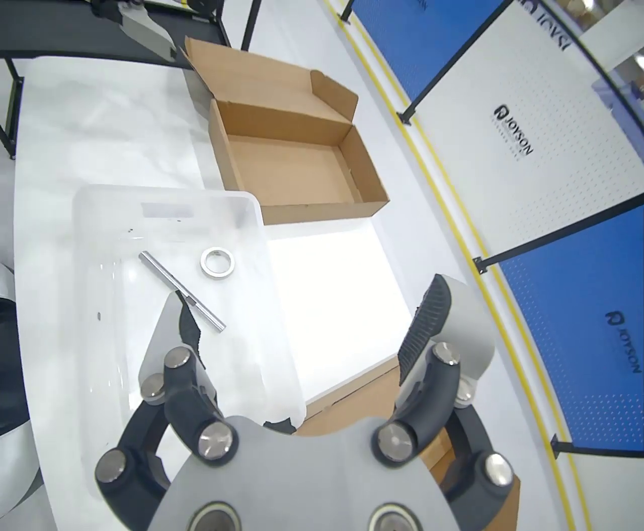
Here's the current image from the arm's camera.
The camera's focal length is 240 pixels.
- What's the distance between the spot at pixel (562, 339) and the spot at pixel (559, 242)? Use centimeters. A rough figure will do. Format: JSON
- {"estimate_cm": 59}
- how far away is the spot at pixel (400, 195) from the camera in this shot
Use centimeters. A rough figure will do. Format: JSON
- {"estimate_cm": 162}
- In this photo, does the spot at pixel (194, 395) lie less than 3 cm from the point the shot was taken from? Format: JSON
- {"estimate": false}
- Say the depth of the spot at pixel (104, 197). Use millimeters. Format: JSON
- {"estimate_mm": 258}
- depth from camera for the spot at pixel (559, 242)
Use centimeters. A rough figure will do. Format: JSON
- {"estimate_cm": 132}
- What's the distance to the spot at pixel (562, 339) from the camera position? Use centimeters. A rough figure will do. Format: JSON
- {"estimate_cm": 136}
